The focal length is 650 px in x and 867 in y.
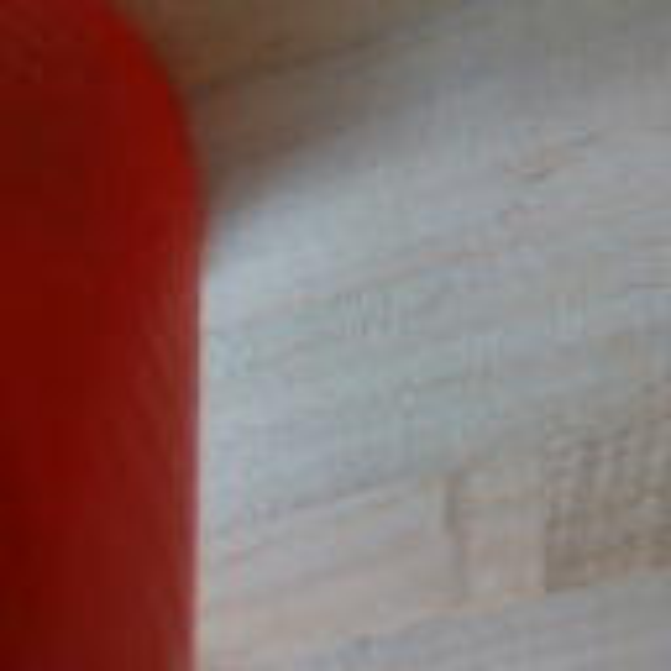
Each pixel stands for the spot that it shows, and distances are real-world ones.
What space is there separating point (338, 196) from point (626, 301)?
54mm

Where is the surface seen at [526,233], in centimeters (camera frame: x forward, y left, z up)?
(11.1, -3.2, 1.3)

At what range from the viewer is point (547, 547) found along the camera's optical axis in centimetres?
14.0

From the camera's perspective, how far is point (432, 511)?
0.135 meters

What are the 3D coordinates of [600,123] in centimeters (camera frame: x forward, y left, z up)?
(10.4, -4.2, 2.5)

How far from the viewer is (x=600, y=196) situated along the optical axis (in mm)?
109

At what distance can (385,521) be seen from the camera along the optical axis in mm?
135

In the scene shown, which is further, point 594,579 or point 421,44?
point 594,579

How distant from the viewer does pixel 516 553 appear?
0.459ft

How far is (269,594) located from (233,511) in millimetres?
19

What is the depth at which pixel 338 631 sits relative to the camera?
14.8cm

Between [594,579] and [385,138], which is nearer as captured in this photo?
[385,138]

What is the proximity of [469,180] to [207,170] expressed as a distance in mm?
43

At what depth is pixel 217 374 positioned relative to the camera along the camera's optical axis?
12.0 centimetres

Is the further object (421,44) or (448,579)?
(448,579)

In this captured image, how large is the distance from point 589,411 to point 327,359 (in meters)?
0.051

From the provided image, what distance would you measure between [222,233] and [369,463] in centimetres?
4.6

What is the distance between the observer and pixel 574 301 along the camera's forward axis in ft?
0.381

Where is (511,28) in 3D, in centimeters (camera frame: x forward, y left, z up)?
(9.8, -2.6, 3.4)

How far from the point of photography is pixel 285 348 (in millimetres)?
118

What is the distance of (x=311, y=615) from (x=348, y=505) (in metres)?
0.026
